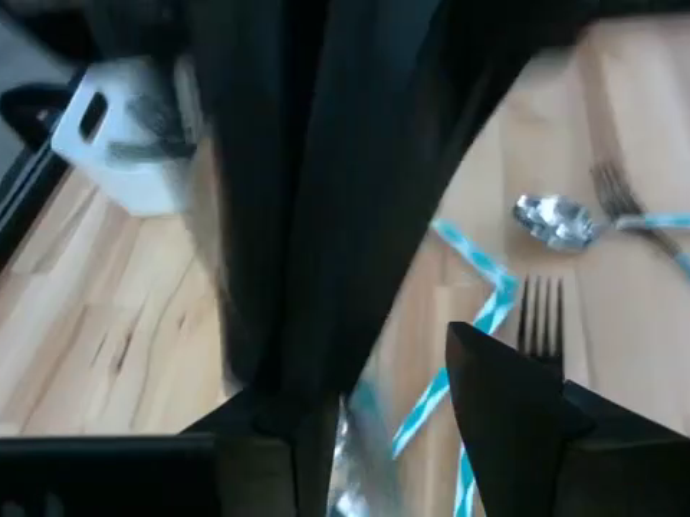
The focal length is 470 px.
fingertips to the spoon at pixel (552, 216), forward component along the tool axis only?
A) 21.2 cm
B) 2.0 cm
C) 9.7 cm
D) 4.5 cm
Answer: A
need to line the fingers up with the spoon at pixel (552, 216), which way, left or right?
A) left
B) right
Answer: B
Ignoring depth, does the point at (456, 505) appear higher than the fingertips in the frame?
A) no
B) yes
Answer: A
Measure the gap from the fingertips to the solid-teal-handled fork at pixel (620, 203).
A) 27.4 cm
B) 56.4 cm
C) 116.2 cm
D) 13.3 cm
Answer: A
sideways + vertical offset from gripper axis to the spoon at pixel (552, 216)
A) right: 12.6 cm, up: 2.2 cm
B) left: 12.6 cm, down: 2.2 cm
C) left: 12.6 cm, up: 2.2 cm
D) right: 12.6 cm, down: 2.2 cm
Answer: D
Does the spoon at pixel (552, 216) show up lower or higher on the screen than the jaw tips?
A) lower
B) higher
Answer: B
